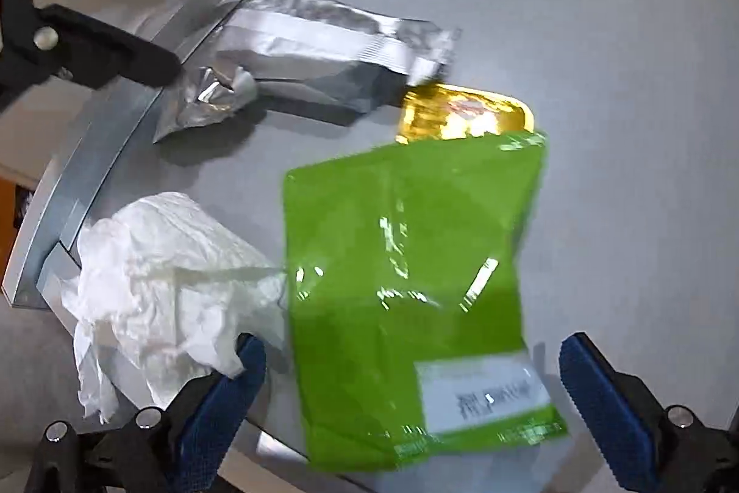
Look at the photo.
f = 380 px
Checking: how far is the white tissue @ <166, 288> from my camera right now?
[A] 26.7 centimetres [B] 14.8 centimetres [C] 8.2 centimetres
C
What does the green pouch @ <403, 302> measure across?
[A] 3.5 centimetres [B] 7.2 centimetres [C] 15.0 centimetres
B
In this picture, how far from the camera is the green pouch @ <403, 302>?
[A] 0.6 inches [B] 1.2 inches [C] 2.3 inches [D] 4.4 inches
D
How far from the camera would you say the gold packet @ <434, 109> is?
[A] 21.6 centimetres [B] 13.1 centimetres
B
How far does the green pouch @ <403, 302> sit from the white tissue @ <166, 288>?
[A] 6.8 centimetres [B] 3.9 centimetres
A
